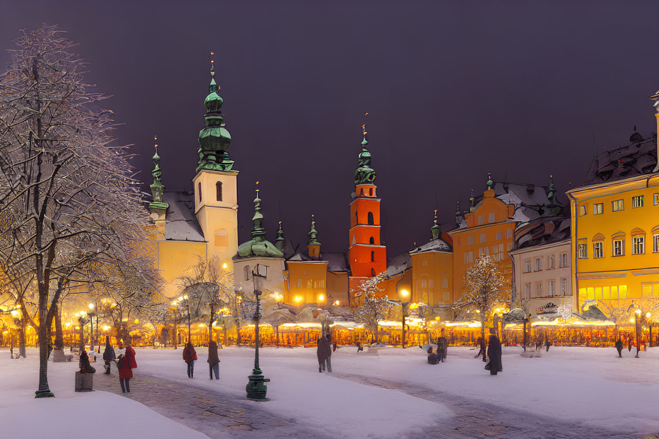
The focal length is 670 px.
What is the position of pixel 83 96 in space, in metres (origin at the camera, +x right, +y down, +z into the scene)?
(-7.14, -3.58, 19.53)

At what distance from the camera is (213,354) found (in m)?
25.4

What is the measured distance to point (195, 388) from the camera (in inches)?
894

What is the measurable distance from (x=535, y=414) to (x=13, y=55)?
1692 cm

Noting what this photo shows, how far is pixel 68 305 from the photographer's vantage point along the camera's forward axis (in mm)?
43812

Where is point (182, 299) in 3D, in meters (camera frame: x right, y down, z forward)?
(-12.72, 6.91, 58.00)

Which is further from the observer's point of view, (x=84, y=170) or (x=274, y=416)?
(x=84, y=170)

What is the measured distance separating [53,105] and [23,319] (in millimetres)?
23824

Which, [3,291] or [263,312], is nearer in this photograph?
[3,291]

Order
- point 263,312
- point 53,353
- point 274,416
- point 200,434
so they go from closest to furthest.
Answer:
point 200,434 → point 274,416 → point 53,353 → point 263,312

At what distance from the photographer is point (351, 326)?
5097 centimetres

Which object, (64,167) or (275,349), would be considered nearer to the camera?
(64,167)

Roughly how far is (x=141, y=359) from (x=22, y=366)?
7.45 m

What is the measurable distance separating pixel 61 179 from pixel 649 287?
48.0 metres

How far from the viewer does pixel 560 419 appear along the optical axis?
16109 millimetres

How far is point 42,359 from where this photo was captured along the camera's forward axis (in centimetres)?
1788

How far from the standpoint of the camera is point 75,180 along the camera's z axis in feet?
64.5

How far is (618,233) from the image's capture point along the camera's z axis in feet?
185

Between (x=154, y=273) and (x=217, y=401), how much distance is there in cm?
1045

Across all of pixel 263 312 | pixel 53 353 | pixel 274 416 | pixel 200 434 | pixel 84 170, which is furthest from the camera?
pixel 263 312

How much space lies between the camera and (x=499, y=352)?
2641cm

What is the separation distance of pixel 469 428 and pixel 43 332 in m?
11.5

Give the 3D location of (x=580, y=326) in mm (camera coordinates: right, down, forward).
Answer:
(18699, 7953, 50000)
